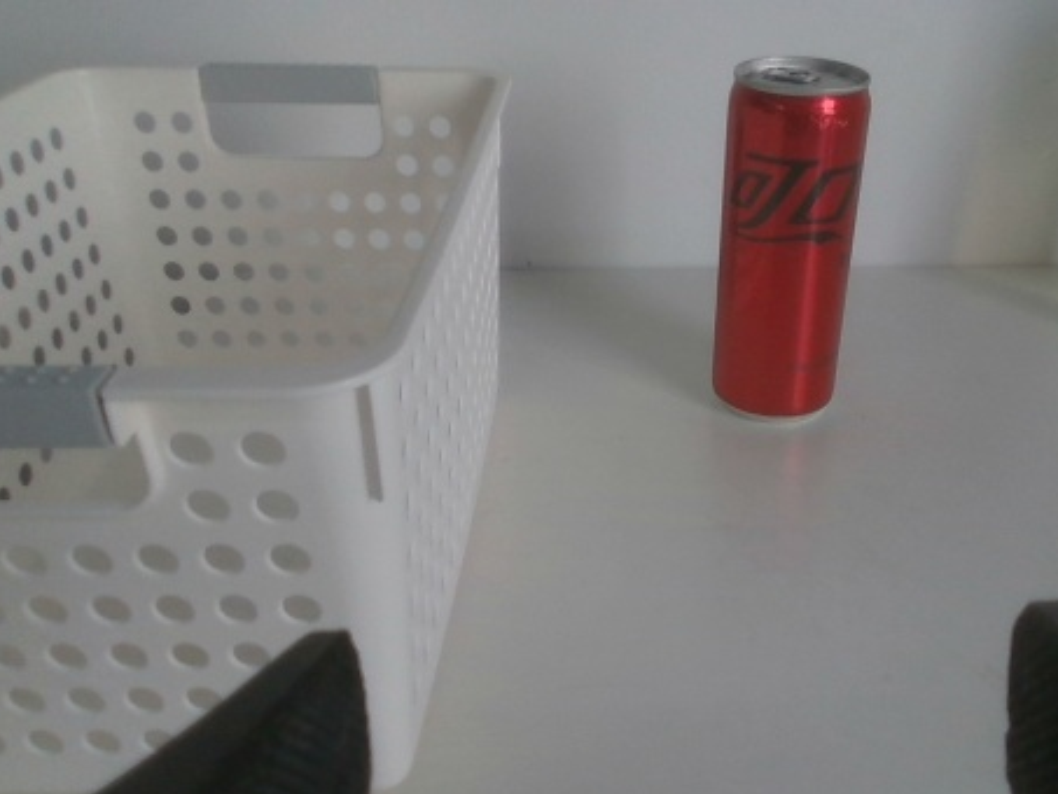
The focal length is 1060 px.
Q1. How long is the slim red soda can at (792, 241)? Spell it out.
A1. Fifteen centimetres.

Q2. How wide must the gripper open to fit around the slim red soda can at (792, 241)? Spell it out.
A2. Five centimetres.

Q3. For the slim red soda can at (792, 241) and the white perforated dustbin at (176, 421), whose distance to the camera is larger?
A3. The slim red soda can.

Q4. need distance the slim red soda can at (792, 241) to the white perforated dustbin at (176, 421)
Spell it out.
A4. Twenty-six centimetres.

